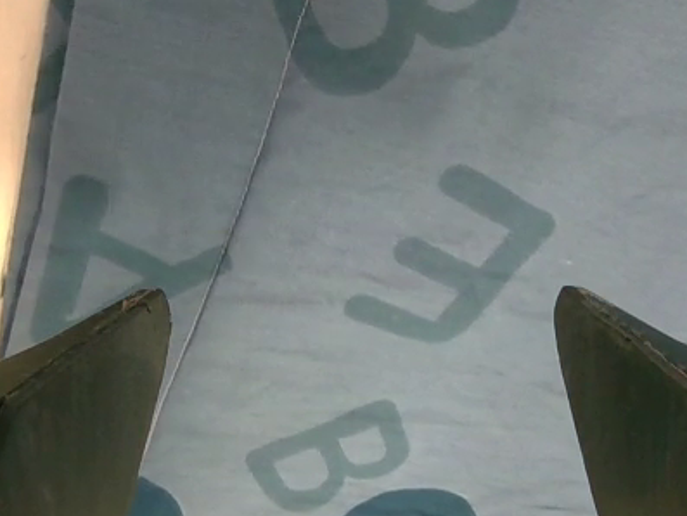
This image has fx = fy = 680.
estimated depth of the surface at (680, 416):
9 centimetres.
est. distance the surface at (495, 161) to the surface at (44, 459):
13 centimetres.
the surface at (234, 118) distance to camera:
16 centimetres.
more distant: the surface at (495, 161) or the surface at (44, 459):
The surface at (495, 161).
real distance the surface at (260, 32) to the surface at (234, 118):
2 centimetres.
estimated depth of the surface at (260, 32):
15 centimetres.
depth reading for the surface at (11, 179):
16 centimetres.
the surface at (78, 144) observed depth:
16 centimetres.
